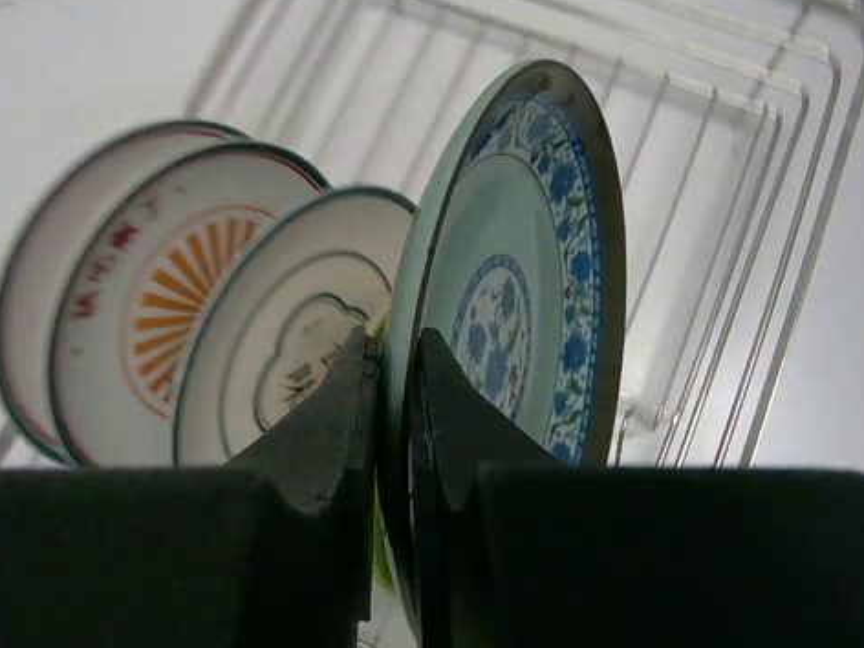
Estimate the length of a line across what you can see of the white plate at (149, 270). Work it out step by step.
Physical span ≈ 14.6 cm
Opposite edges: (70, 454), (248, 141)
Span in the image = √((248 - 70)² + (454 - 141)²) = 360 px
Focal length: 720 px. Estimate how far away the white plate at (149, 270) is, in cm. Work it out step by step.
Depth = focal length × physical span / span in the image = 720 × 14.6 / 360 = 29.2 cm
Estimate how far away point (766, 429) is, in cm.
37.7
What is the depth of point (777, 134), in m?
0.425
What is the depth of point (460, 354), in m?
0.168
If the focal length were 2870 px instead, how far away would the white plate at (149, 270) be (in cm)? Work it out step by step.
Depth = focal length × physical span / span in the image = 2870 × 14.6 / 360 = 116.4 cm
